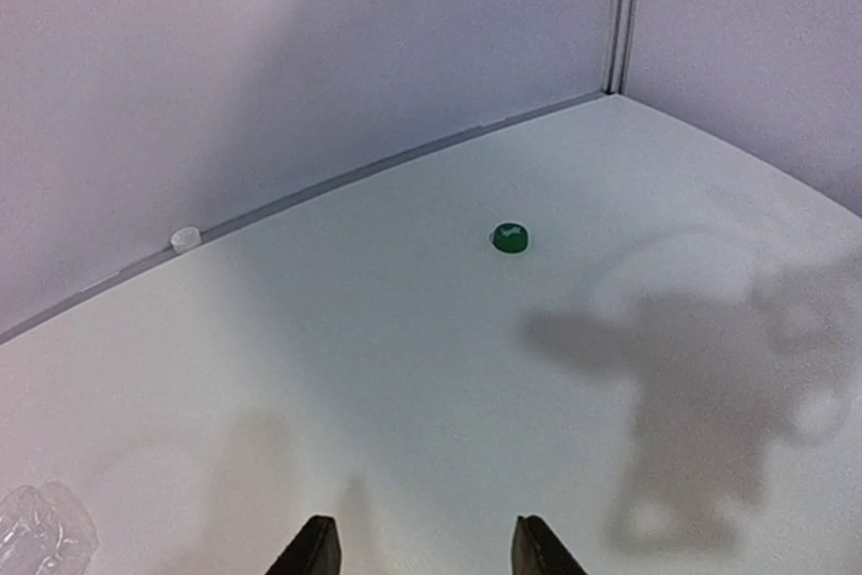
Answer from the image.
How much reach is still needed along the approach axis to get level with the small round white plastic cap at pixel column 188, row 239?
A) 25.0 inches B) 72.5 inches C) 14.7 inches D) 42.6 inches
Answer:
C
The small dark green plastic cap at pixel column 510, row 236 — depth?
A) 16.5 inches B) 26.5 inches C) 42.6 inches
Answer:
A
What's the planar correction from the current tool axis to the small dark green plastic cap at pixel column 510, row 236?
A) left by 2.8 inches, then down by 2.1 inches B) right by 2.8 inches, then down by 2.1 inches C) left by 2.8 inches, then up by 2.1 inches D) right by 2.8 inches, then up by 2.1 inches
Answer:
B
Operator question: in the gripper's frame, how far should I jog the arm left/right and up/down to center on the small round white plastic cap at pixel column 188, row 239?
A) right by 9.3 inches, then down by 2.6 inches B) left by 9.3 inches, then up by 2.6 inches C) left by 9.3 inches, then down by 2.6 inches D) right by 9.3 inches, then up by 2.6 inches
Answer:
C
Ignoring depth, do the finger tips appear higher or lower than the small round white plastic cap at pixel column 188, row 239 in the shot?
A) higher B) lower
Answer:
B
